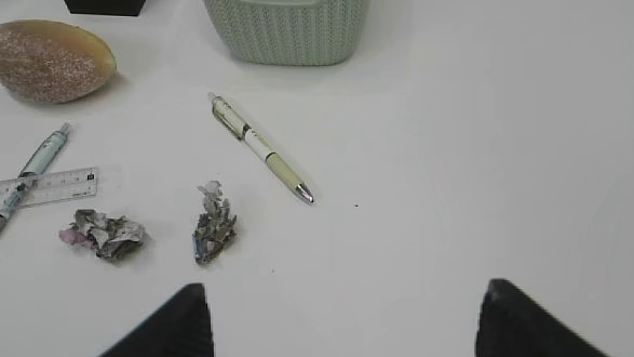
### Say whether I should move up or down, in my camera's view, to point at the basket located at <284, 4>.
up

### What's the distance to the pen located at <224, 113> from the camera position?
440 millimeters

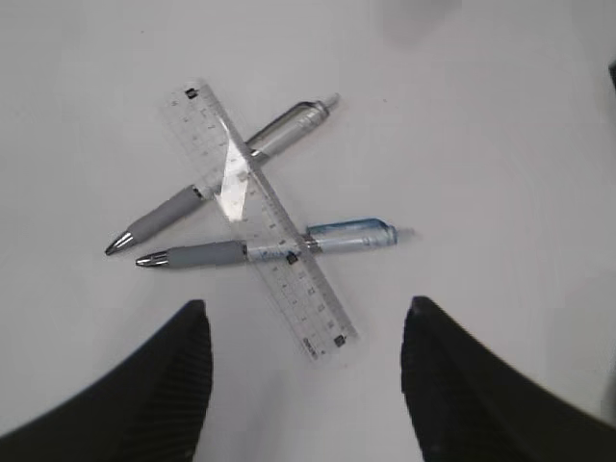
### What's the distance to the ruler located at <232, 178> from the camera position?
260 millimeters

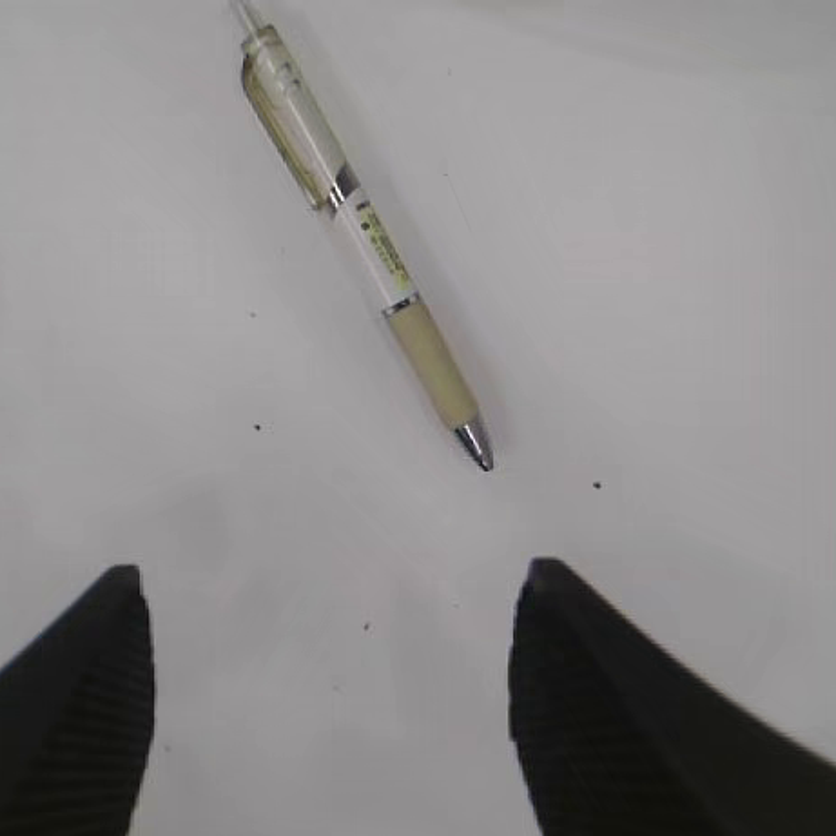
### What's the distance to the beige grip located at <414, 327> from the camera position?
248 millimeters

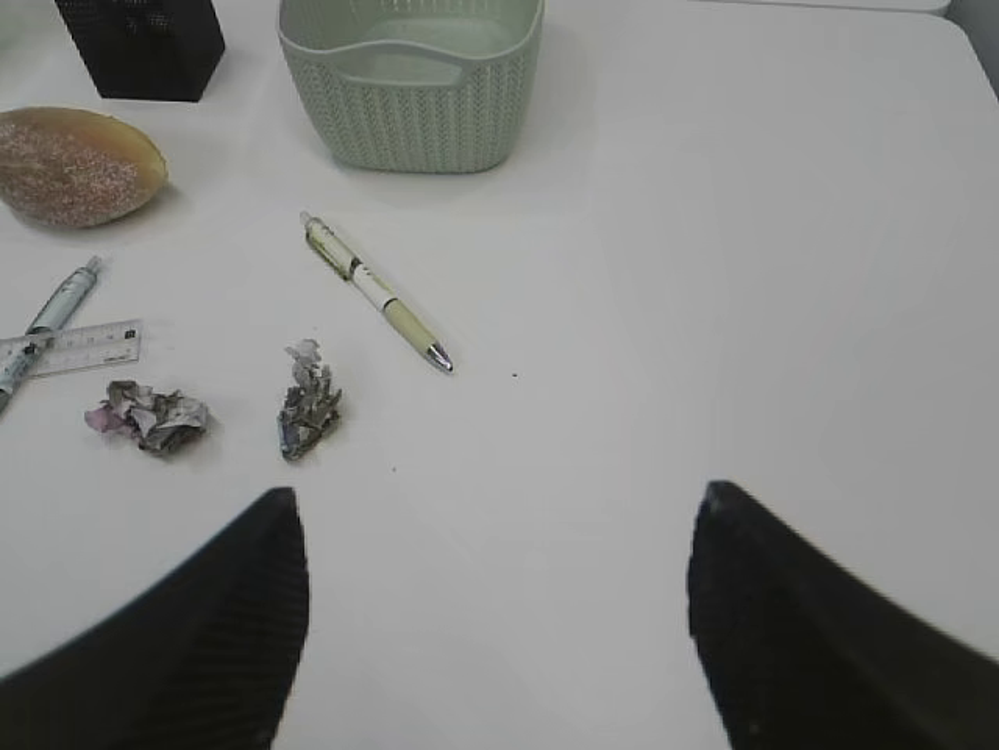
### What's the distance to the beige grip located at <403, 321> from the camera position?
407 millimeters

